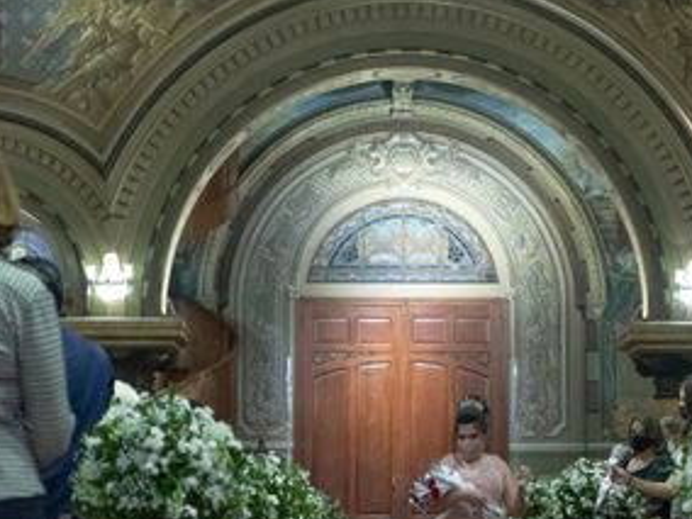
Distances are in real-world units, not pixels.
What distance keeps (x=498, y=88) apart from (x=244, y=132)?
2.28 m

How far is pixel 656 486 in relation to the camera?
13257 millimetres

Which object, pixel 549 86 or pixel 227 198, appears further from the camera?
pixel 227 198

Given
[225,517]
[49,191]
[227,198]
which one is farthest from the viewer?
[227,198]

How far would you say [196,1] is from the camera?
873 inches

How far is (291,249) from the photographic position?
30122 mm

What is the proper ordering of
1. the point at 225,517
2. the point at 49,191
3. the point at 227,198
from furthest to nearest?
1. the point at 227,198
2. the point at 49,191
3. the point at 225,517

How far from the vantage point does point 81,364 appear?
24.8 feet

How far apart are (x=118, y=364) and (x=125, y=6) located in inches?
123

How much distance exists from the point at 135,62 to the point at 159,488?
13375mm

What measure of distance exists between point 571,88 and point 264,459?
6.36 m

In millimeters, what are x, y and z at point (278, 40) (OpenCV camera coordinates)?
(-586, -1920, 22165)

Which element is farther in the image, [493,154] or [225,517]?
[493,154]

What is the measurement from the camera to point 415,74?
23.1 meters

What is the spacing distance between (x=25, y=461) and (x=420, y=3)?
55.6ft

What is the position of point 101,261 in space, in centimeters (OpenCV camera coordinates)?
(-212, 2, 2195)

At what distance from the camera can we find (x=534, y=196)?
97.1 feet

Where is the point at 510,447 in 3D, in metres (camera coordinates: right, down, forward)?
(1.92, 2.19, 29.40)

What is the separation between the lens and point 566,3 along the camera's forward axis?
22.1 meters

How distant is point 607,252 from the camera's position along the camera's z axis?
2864 centimetres

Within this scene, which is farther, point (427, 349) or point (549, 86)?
point (427, 349)

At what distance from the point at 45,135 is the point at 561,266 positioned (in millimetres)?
9144

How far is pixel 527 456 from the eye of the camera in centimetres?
2934
